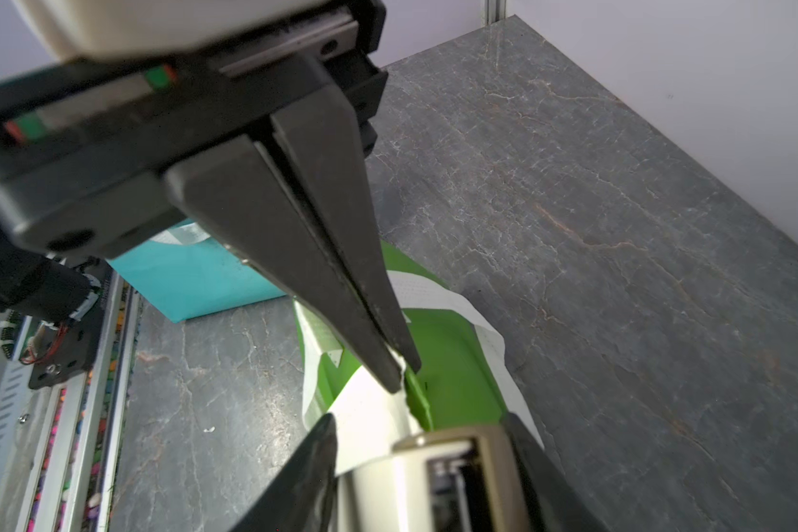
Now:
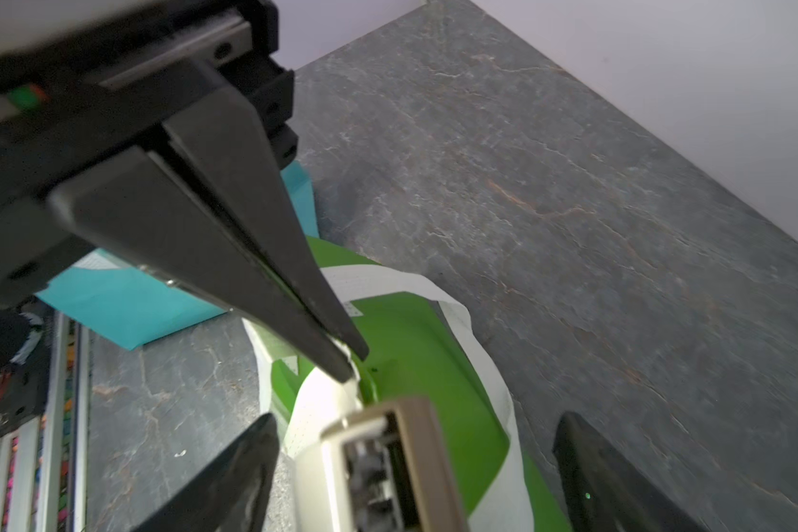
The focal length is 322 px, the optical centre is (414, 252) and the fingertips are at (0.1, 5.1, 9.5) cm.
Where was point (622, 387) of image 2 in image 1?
[665, 437]
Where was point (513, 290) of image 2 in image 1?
[553, 318]
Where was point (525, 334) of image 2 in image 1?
[563, 365]
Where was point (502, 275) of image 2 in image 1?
[543, 301]
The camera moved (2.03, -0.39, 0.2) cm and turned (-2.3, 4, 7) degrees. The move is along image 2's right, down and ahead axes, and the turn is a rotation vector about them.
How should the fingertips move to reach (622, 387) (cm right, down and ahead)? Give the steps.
Match in image 1: (665, 437)
Lens distortion: small
With the camera's turn undone = (665, 437) rotated by (2.3, -4, -7) degrees = (644, 383)
Disparity in x = 644 - 622 = 22 px
Pixels from centre = 644 - 414 = 230 px
Depth = (focal length * move right - pixels from centre * move ahead) / disparity = (322 * 2.03 - 230 * 0.2) / 22 = (653.66 - 46) / 22 = 607.66 / 22 = 27.6 cm
Right of the camera ≈ 17.8 cm
Down from the camera ≈ 10.8 cm
Offset = (right, down, depth) - fingertips = (17.8, 10.8, 27.6) - (0.1, 5.1, 9.5) = (17.7, 5.7, 18.1) cm
If I closed now, would that point be between the fingertips? no
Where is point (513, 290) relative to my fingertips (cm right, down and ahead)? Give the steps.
Match in image 1: (553, 318)
Lens distortion: small
With the camera's turn undone = (553, 318) rotated by (2.3, -4, -7) degrees = (532, 288)
Disparity in x = 532 - 513 = 19 px
Pixels from centre = 532 - 414 = 118 px
Depth = (focal length * move right - pixels from centre * move ahead) / disparity = (322 * 2.03 - 118 * 0.2) / 19 = (653.66 - 23.6) / 19 = 630.06 / 19 = 33.2 cm
Right of the camera ≈ 10.1 cm
Down from the camera ≈ 3.7 cm
Offset = (right, down, depth) - fingertips = (10.1, 3.7, 33.2) - (0.1, 5.1, 9.5) = (10.0, -1.4, 23.7) cm
If I closed now, would that point be between the fingertips? no
